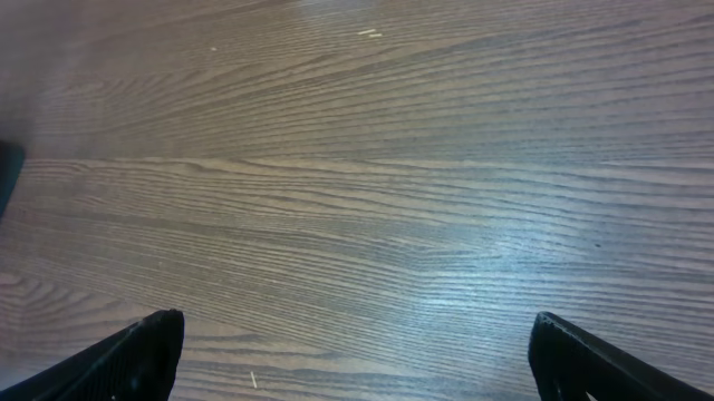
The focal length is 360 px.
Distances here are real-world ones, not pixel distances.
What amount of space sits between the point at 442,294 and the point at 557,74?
200 mm

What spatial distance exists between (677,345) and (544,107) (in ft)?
0.592

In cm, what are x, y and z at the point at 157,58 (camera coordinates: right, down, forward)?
(-27.0, -19.4, 49.5)

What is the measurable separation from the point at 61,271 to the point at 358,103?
0.405 metres

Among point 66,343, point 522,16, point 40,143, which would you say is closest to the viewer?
point 522,16

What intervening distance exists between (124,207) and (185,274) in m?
0.137

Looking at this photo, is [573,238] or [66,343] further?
[66,343]

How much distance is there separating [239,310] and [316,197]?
12.3 centimetres

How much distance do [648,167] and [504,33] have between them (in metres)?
0.160

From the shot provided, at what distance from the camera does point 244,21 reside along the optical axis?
1.482ft

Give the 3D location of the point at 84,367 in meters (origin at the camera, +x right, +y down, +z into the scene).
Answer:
(-0.048, 0.030, 0.064)

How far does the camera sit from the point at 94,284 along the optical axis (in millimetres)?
402

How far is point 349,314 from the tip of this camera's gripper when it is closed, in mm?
203

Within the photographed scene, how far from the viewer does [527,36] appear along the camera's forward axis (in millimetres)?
309

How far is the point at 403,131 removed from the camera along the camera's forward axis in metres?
0.323

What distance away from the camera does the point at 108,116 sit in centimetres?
49.4

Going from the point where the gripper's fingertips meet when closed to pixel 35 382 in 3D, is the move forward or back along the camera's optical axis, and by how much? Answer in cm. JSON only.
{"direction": "back", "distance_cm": 3.6}

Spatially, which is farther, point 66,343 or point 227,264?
point 66,343

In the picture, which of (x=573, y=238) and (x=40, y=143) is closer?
(x=573, y=238)

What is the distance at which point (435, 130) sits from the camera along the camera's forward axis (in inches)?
12.30

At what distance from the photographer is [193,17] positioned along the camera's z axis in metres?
0.495

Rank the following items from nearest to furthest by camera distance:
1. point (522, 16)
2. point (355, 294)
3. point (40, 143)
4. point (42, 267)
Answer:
point (355, 294) → point (522, 16) → point (42, 267) → point (40, 143)

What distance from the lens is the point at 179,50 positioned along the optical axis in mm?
483

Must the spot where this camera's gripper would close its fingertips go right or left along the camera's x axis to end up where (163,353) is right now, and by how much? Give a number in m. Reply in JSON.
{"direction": "left", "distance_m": 0.046}

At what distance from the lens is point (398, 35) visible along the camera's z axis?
0.359m

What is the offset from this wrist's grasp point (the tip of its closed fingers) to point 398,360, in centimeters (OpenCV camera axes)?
(3.4, 8.4, 17.1)

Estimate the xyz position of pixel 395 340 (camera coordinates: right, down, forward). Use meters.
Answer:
(0.031, 0.106, 0.271)
